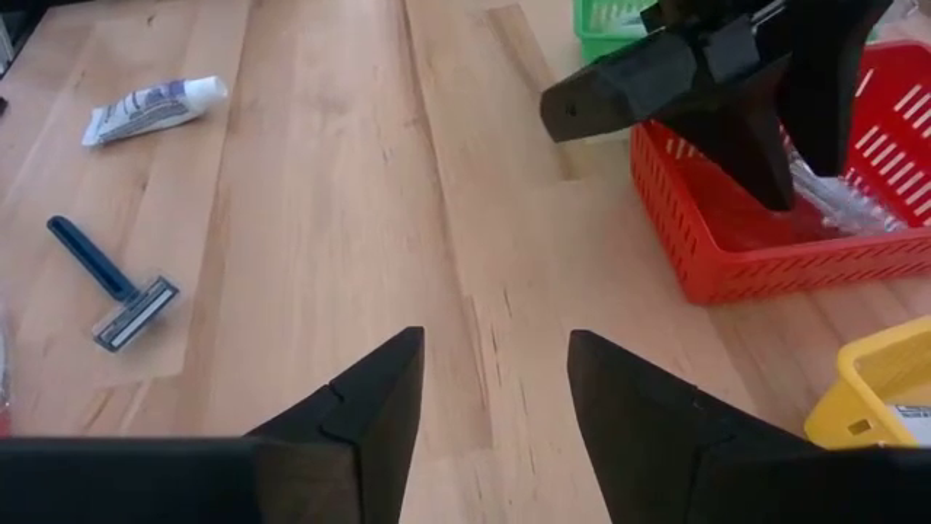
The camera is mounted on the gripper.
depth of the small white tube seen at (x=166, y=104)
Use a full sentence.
The small white tube seen at (x=166, y=104) lies at roughly 31.4 centimeters from the camera.
